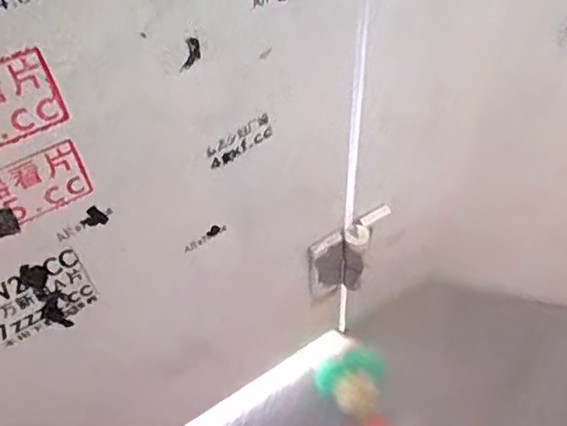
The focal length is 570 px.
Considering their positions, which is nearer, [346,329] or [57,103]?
[57,103]

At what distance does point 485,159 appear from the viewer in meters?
0.47

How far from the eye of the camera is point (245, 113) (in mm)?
296

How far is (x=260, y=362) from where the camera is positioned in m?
0.55

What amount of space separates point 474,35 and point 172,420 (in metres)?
0.41

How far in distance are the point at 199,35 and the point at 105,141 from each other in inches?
2.51

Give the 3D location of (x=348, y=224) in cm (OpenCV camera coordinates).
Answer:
(5.1, 0.9, 44.6)

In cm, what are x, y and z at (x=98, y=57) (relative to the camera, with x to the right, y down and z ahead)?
(-7.4, -6.2, 22.5)

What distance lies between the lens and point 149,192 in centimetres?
29.6

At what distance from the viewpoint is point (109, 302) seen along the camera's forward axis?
1.112 feet

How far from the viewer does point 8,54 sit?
0.20 metres

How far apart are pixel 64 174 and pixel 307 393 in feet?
1.31

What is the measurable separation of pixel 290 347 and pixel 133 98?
379mm

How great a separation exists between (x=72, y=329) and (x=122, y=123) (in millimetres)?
146

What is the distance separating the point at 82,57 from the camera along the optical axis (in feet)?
0.72

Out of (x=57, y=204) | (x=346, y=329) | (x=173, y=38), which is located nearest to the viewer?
(x=173, y=38)

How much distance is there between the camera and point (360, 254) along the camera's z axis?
1.483 ft

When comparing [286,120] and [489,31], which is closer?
[286,120]

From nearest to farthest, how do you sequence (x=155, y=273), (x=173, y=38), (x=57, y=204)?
(x=173, y=38) → (x=57, y=204) → (x=155, y=273)

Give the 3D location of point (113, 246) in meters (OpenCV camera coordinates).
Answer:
(-0.093, 0.018, 0.309)

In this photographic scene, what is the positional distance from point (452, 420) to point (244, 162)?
38.6cm

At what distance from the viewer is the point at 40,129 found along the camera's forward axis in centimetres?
23.2

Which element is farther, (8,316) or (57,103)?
(8,316)
